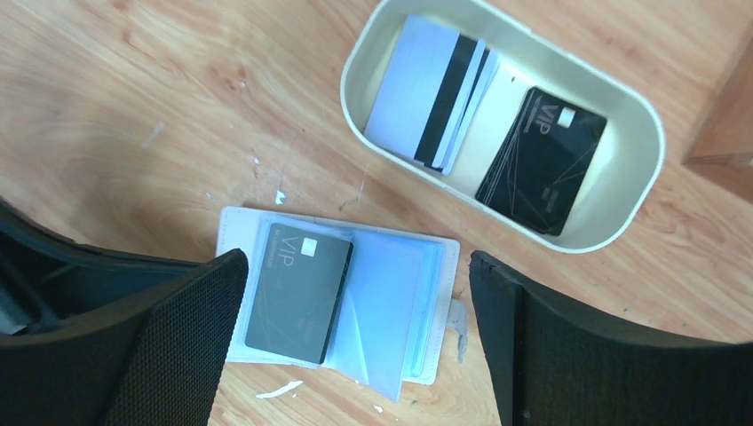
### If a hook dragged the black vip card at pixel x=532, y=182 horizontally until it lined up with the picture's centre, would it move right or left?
Left

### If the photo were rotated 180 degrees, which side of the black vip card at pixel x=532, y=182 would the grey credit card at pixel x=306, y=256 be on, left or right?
Right

